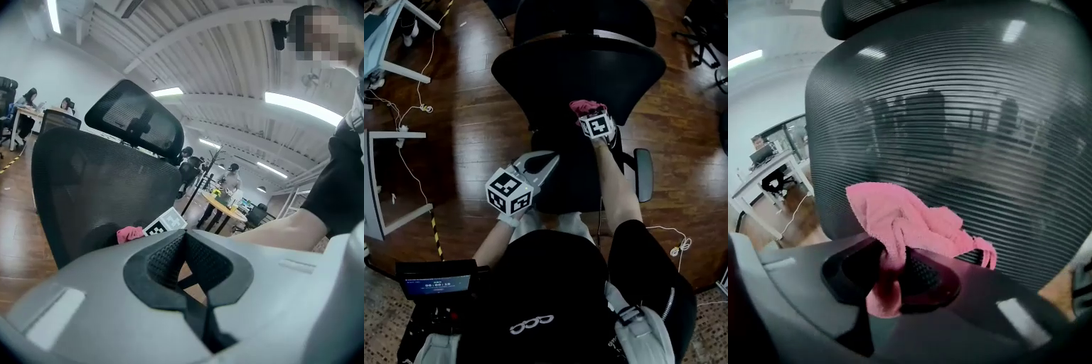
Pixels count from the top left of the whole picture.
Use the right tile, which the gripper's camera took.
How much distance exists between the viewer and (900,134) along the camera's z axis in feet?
0.33

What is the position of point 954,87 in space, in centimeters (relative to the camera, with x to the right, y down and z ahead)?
(4.0, -7.9, 7.2)

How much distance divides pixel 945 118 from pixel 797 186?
8.398 feet

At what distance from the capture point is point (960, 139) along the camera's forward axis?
8.3cm

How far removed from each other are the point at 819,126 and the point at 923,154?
0.20 metres

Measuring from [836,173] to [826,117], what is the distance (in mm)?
101

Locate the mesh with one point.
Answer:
(972, 121)

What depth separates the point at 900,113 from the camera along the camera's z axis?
0.10 meters

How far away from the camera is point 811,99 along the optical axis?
0.423 ft

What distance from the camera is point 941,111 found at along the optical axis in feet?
0.27

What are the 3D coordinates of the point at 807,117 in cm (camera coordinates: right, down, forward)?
(-21.7, -14.3, 14.6)

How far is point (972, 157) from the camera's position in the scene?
83mm

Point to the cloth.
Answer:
[908, 220]

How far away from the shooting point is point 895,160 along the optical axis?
11.0cm

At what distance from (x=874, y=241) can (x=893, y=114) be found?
11.9 cm

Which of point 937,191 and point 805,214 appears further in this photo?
point 805,214

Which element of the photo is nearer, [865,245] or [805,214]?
[865,245]

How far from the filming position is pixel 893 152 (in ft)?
0.36
